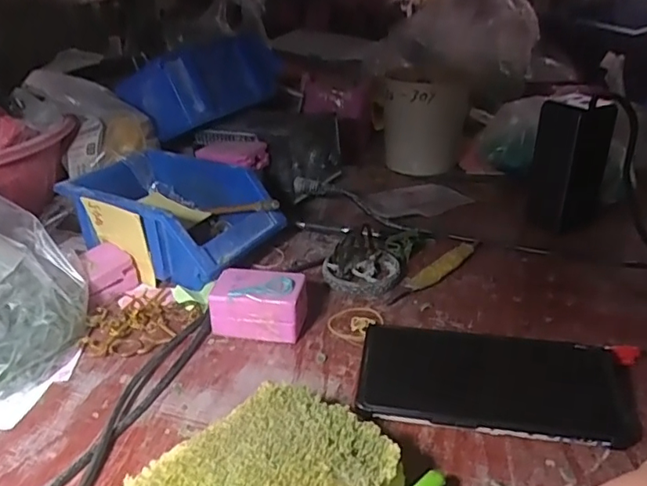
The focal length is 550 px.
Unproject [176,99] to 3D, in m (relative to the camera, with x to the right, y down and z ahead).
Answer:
(-0.160, -0.156, 0.597)

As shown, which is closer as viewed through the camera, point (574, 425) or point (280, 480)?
point (280, 480)

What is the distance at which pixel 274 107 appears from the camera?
0.691 metres

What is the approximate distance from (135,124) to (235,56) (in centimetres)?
15.1

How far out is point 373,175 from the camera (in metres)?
0.719

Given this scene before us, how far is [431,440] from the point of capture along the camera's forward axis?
33.6 cm

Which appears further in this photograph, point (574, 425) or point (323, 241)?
point (323, 241)

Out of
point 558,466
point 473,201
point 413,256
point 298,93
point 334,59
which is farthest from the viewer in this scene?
point 334,59

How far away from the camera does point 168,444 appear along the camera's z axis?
1.114 feet

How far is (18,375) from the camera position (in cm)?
37.4

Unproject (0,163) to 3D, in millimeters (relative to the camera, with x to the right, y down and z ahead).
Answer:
(-310, -76, 525)

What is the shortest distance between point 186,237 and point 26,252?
12.1 centimetres

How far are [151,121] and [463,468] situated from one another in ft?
1.631

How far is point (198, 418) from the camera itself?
35.6 centimetres

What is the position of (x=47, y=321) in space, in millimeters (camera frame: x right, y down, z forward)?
(-199, 57, 394)

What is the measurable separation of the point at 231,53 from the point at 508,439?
523 mm

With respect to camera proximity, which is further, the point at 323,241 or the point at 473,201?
the point at 473,201

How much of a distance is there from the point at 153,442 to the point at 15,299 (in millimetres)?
157

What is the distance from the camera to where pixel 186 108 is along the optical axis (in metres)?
0.601

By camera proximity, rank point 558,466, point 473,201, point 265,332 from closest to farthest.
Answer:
point 558,466
point 265,332
point 473,201

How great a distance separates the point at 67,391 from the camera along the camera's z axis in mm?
379

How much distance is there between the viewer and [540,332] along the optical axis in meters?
0.430

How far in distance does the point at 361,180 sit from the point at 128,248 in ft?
1.062
